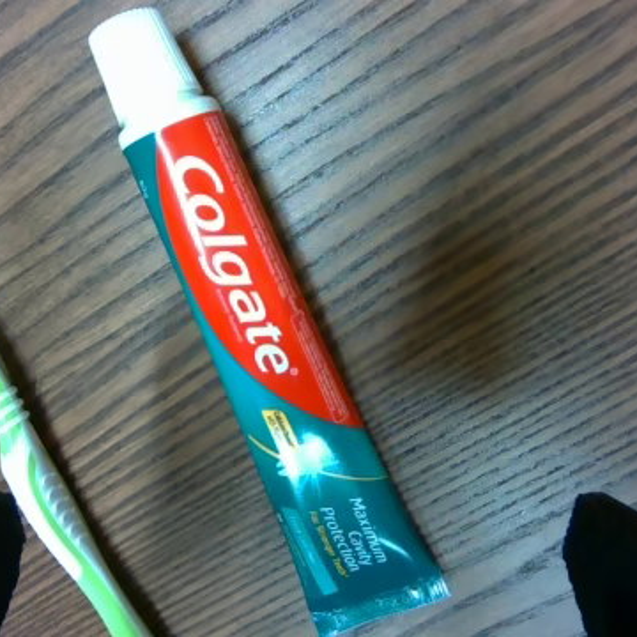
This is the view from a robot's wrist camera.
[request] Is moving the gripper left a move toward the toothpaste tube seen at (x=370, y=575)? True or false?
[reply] False.
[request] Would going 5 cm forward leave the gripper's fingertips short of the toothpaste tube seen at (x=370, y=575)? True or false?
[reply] False.
